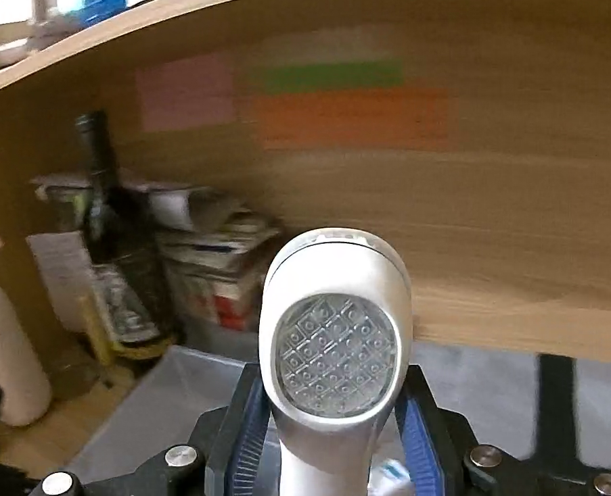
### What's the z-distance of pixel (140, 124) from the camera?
I'd say 0.526 m.

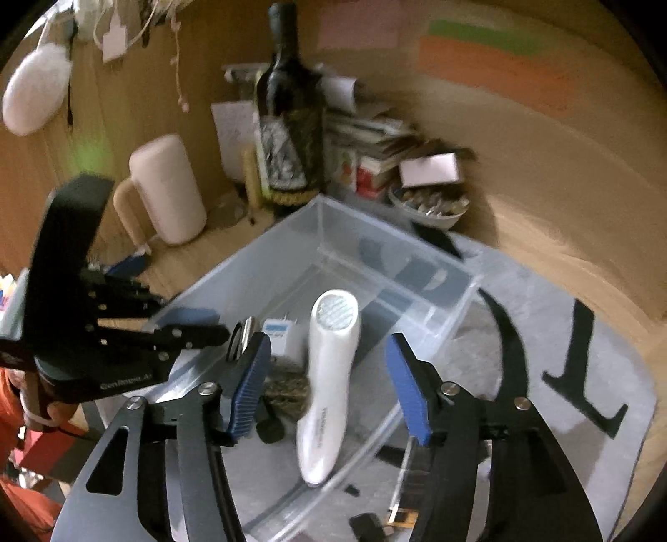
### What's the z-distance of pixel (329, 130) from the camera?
I'd say 0.275 m.

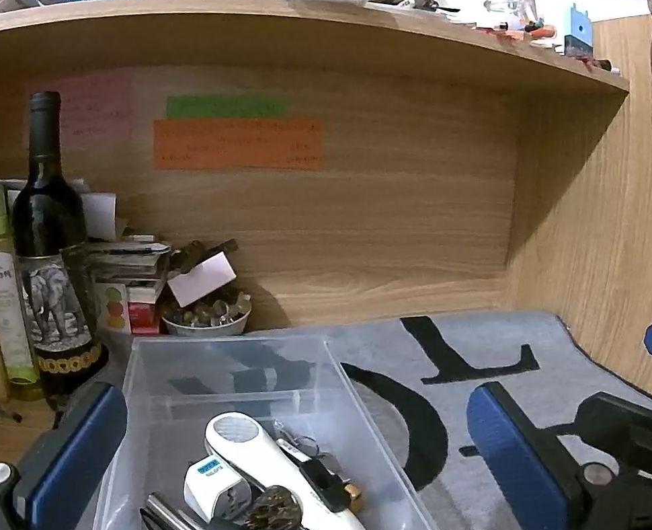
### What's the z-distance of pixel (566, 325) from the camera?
I'd say 0.505 m.

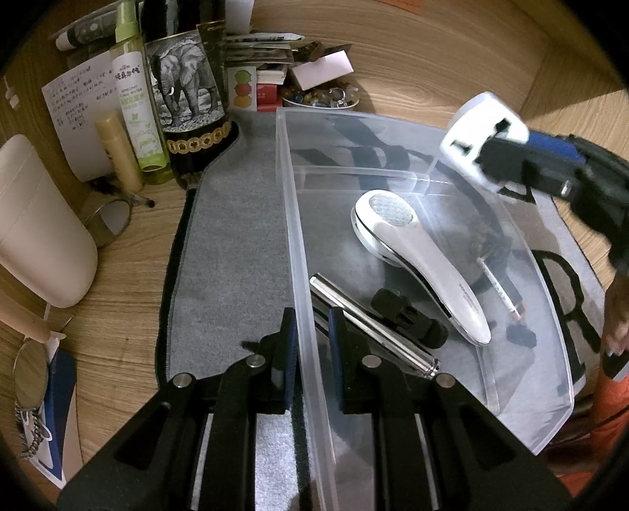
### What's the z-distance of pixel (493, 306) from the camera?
I'd say 0.176 m.

